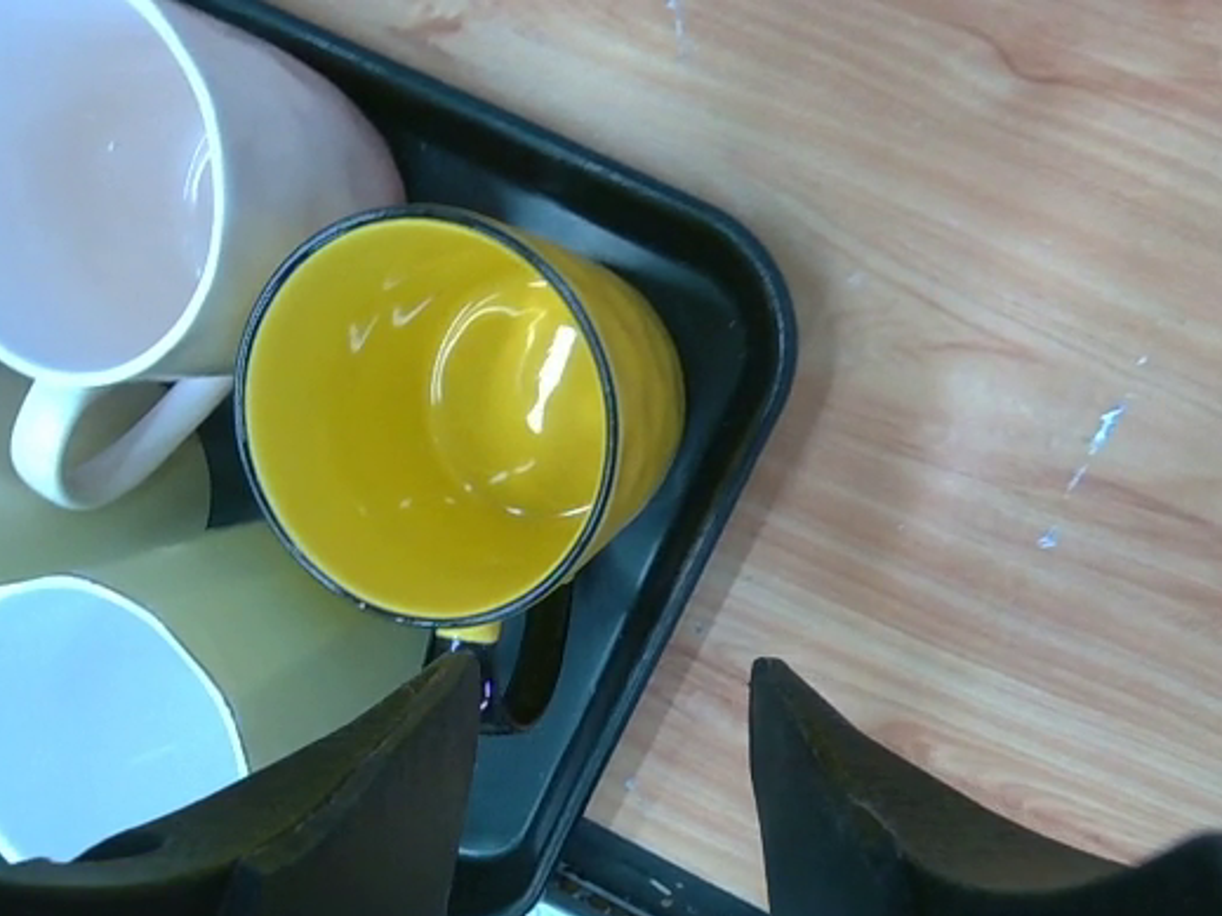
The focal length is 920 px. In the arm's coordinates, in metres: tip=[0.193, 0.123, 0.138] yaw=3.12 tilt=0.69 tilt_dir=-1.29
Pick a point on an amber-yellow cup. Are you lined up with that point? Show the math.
Amber-yellow cup: at (460, 389)
Going straight down, the gripper lands at: (714, 553)
Offset right in the image ≈ -0.077 m
Offset up in the image ≈ 0.042 m
Image right, in the arm's axes = (cos(yaw), sin(yaw)) = (cos(3.12), sin(3.12)) = (-1.000, 0.022)
Image up, in the arm's axes = (-sin(yaw), cos(yaw)) = (-0.022, -1.000)
Move = offset right × image right + offset up × image up = -0.077 × (-1.000, 0.022) + 0.042 × (-0.022, -1.000) = (0.076, -0.044) m
Target = tip + move = (0.193, 0.123) + (0.076, -0.044) = (0.269, 0.079) m
Length of the move = √(0.076² + (-0.044)²) = 0.088 m
Lined up (within 0.02 m)? 0.088 ≥ 0.02, so no
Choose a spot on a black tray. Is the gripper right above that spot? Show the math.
Black tray: at (472, 154)
Going straight down, the gripper lands at: (714, 553)
Offset right in the image ≈ -0.075 m
Offset up in the image ≈ 0.108 m
Image right, in the arm's axes = (cos(yaw), sin(yaw)) = (cos(3.12), sin(3.12)) = (-1.000, 0.022)
Image up, in the arm's axes = (-sin(yaw), cos(yaw)) = (-0.022, -1.000)
Move = offset right × image right + offset up × image up = -0.075 × (-1.000, 0.022) + 0.108 × (-0.022, -1.000) = (0.073, -0.110) m
Target = tip + move = (0.193, 0.123) + (0.073, -0.110) = (0.266, 0.013) m
Length of the move = √(0.073² + (-0.110)²) = 0.132 m
Lined up (within 0.02 m)? 0.132 ≥ 0.02, so no
